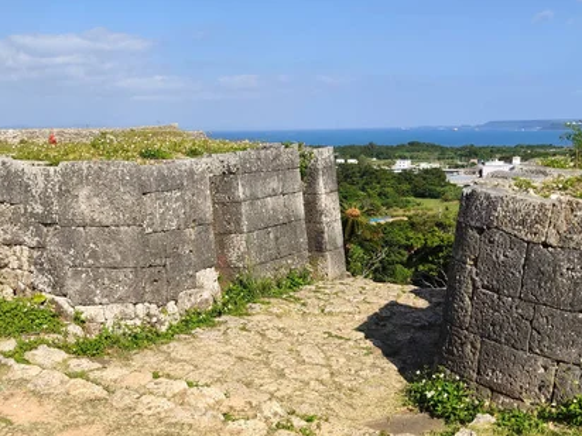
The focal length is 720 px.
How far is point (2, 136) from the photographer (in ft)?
92.8

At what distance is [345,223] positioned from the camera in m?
15.0

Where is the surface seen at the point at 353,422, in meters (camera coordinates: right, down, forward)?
(0.60, 1.96, 6.79)

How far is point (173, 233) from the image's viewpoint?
30.6ft

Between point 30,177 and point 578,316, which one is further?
point 30,177

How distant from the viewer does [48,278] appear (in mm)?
8972

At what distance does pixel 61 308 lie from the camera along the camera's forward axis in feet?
29.0

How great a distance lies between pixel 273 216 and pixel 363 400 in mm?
4807

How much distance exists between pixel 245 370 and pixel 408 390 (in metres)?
1.87

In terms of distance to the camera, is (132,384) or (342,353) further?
(342,353)

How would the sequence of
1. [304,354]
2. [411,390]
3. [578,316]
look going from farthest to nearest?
[304,354] > [411,390] > [578,316]

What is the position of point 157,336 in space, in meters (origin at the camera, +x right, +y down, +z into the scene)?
(-1.68, 1.50, 8.93)

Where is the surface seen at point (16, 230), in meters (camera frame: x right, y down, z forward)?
(-3.60, 0.17, 9.31)

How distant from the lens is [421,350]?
8.83 metres

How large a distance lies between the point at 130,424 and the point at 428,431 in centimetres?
271

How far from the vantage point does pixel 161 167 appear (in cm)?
916

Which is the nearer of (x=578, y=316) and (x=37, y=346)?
(x=578, y=316)

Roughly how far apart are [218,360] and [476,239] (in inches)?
131

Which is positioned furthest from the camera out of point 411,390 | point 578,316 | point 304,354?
point 304,354

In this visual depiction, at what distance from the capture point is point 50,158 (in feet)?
31.6

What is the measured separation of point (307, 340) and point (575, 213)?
13.4ft

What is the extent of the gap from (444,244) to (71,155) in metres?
9.01

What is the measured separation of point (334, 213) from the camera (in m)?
13.0
